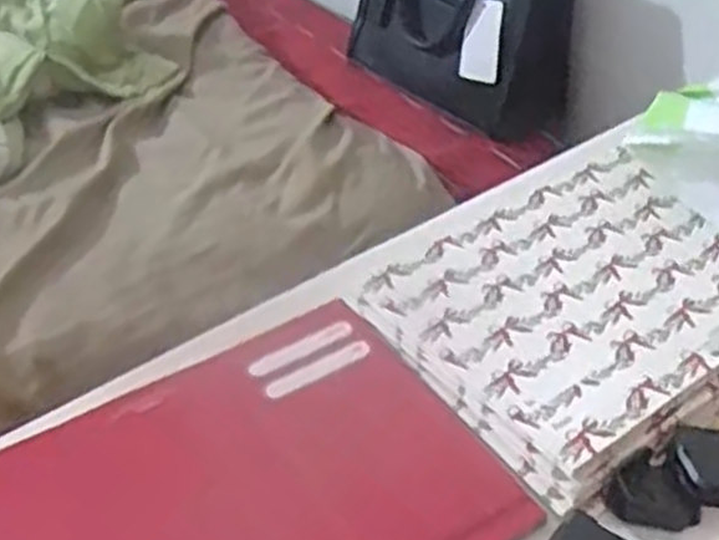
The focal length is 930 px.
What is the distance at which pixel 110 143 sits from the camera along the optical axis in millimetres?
926

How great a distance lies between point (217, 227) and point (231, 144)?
14.1 cm

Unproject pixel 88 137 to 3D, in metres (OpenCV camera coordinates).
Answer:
(-0.276, -0.135, 0.947)

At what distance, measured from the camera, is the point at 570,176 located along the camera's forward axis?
0.62 m

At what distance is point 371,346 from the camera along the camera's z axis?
537mm

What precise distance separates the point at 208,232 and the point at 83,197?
129mm

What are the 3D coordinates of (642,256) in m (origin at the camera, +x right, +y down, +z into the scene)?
(0.169, -0.008, 0.551)

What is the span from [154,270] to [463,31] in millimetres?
421

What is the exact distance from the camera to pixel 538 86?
0.98m

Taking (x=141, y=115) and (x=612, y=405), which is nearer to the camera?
(x=612, y=405)

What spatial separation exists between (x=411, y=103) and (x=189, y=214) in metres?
0.32

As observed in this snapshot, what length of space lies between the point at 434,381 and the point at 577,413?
0.08 meters

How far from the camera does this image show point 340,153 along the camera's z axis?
0.90 metres

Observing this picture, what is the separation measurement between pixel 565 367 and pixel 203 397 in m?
0.20

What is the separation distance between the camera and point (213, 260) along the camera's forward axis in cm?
79.4

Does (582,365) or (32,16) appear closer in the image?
(582,365)

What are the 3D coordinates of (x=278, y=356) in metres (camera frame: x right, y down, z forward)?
(-0.046, 0.049, 0.527)

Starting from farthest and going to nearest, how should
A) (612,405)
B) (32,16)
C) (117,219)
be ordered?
(32,16), (117,219), (612,405)

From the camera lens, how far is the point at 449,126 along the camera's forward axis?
99.5cm

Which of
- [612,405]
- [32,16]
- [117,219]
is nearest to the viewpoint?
[612,405]

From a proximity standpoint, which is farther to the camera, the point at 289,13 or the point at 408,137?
the point at 289,13

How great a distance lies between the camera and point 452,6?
970 millimetres

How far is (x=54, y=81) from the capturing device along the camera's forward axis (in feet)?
3.30
